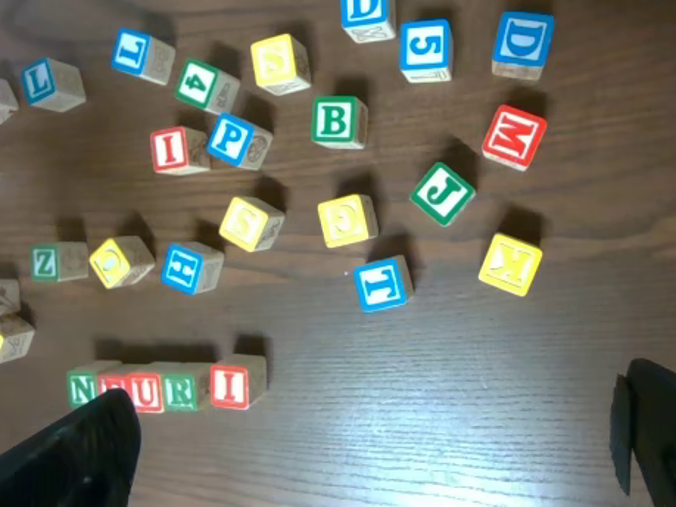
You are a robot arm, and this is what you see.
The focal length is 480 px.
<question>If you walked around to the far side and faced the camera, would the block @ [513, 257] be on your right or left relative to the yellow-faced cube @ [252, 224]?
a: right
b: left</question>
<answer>b</answer>
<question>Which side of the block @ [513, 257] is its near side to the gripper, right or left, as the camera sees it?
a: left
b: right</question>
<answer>a</answer>
